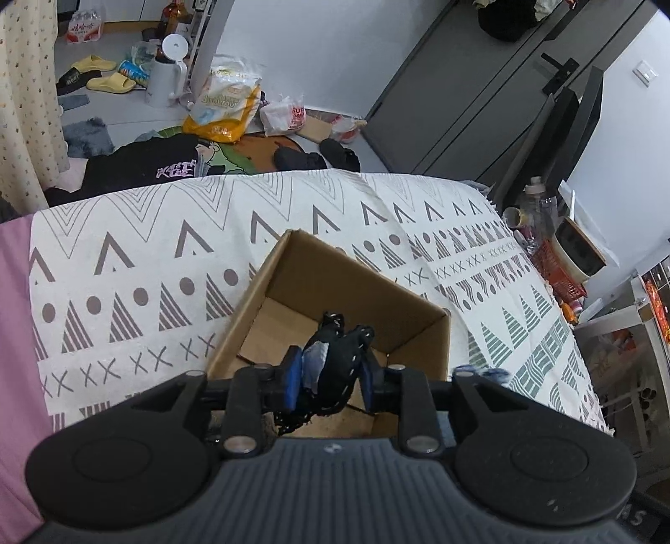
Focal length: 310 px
<question>What is the depth value of the point at (318, 155)?</question>
<answer>roughly 44.8 inches</answer>
<question>Which has the larger depth value, the point at (153, 272) or the point at (422, 102)?</question>
<answer>the point at (422, 102)</answer>
<question>How far apart are the point at (422, 102) and the point at (320, 86) in real space, point to point?</question>
<answer>roughly 18.7 inches</answer>
<question>Which of the point at (484, 291) and the point at (167, 320) is at the greater distance from the camera?</question>
<answer>the point at (484, 291)</answer>
<question>More than 5 inches between the camera and the point at (89, 388)? Answer yes or no.</question>
<answer>yes</answer>
<question>Find the depth of the point at (320, 86).</question>
<answer>roughly 47.3 inches</answer>
<question>How far is the point at (153, 272) from the point at (167, 320)?</question>
<answer>roughly 1.9 inches</answer>
